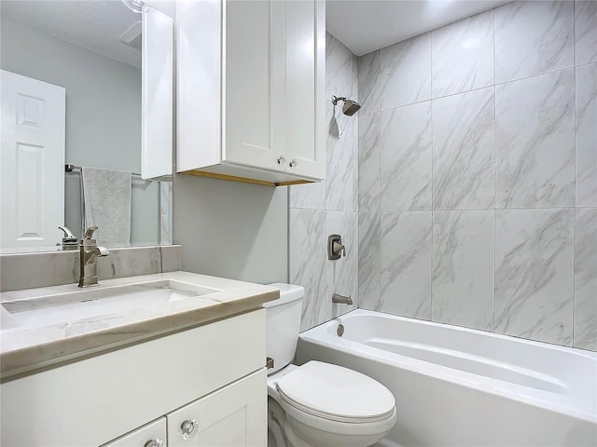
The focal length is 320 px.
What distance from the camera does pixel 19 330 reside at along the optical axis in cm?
57

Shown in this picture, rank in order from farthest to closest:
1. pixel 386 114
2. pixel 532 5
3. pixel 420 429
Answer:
pixel 386 114 → pixel 532 5 → pixel 420 429

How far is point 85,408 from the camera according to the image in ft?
1.87

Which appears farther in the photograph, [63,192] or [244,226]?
[244,226]

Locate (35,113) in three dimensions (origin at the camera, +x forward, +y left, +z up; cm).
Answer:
(98, 79, 33)

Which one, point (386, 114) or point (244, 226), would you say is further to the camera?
point (386, 114)

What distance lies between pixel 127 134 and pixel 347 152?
161cm

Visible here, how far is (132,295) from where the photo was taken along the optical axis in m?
1.02

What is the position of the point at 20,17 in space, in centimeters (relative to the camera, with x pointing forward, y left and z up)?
(97, 83, 62)

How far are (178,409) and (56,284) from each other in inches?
23.5

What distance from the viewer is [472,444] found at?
139cm

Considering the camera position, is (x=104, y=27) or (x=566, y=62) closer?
(x=104, y=27)

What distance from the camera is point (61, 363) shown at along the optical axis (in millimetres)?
544

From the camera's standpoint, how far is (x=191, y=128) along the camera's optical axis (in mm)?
1254

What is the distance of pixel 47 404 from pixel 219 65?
1060 mm

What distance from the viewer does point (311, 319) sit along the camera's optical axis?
211cm

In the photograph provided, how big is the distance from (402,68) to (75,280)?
2.36 m

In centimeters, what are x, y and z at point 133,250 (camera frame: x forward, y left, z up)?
(118, 60, -10)

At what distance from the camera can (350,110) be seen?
7.26ft

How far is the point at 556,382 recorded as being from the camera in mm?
1726

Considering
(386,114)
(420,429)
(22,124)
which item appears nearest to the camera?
(22,124)

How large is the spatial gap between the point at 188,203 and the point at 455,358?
6.07ft

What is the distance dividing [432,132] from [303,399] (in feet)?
6.05
